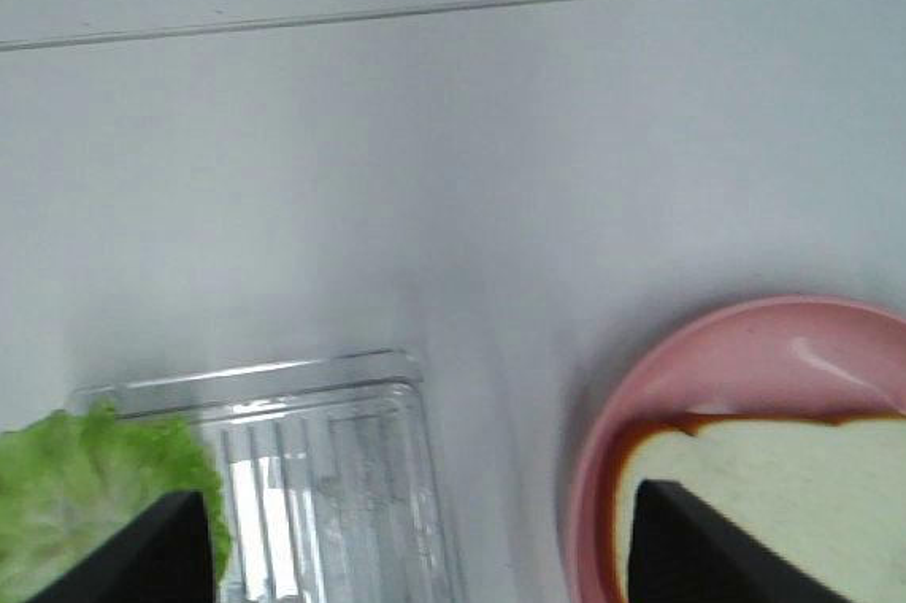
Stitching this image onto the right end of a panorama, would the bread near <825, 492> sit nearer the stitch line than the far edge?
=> no
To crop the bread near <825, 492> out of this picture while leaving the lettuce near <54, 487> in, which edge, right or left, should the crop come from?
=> right
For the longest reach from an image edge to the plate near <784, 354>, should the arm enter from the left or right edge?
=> left
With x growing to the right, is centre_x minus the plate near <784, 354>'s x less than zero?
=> yes
